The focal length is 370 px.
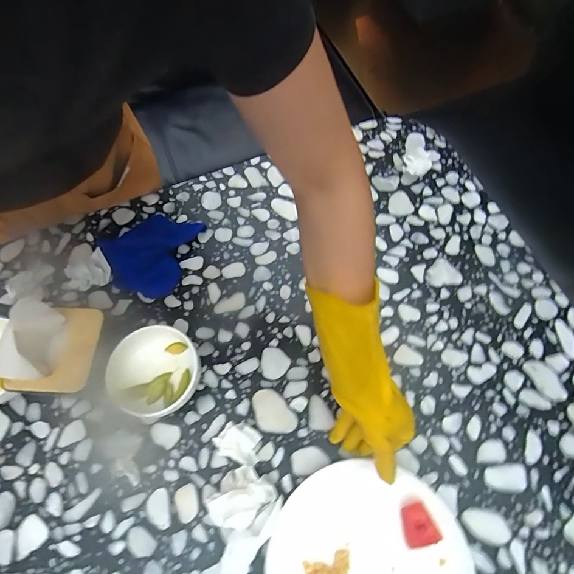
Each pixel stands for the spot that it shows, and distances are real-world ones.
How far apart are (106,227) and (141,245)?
0.265 ft

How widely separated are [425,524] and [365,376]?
0.22 metres

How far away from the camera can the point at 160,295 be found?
577 mm

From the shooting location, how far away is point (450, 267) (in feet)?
1.90

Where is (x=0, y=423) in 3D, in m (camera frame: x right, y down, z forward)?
(-0.396, 0.189, 0.513)

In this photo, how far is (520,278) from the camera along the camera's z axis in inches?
22.38

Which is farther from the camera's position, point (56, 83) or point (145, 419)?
point (145, 419)

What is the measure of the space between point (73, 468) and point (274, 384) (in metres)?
0.28

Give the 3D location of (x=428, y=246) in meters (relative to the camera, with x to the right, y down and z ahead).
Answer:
(0.229, -0.066, 0.603)

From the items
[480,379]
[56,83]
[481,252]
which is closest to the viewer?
[56,83]

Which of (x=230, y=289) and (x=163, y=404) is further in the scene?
(x=230, y=289)

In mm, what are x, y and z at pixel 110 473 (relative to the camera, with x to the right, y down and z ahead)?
(-225, 239, 474)

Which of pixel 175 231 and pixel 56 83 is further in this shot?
pixel 175 231

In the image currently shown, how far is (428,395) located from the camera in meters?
0.51

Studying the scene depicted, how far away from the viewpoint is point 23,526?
1.515 ft

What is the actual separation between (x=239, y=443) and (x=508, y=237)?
514mm

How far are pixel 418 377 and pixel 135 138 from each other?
53.7cm

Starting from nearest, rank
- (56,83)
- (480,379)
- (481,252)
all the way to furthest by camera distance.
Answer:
(56,83) → (480,379) → (481,252)

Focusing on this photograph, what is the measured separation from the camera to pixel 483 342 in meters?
0.53

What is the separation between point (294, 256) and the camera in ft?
1.94

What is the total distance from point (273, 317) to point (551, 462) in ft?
1.33

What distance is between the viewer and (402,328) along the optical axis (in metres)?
0.55

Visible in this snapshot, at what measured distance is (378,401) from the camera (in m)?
0.35
